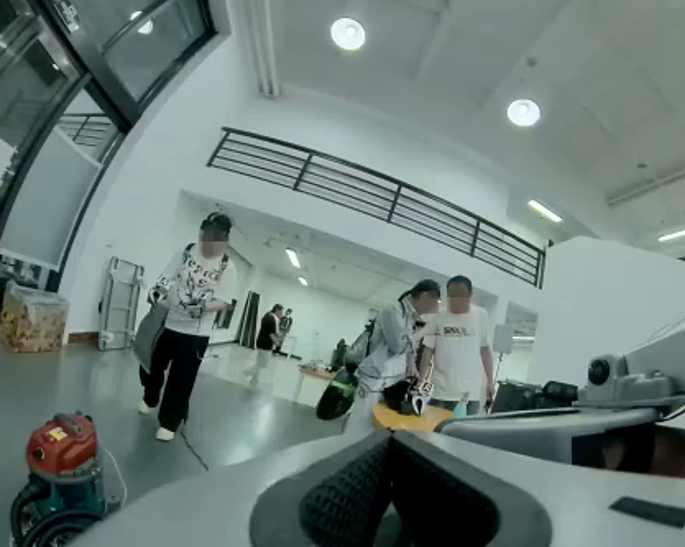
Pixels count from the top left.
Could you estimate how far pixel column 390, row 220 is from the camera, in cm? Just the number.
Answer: 394.2
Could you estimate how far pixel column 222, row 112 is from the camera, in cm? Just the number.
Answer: 383.3
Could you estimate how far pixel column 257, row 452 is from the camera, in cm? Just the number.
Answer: 168.1
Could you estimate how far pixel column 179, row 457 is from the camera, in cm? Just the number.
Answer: 128.3
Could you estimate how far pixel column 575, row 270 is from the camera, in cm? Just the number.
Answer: 291.8
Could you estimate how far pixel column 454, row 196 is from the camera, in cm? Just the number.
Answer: 417.2
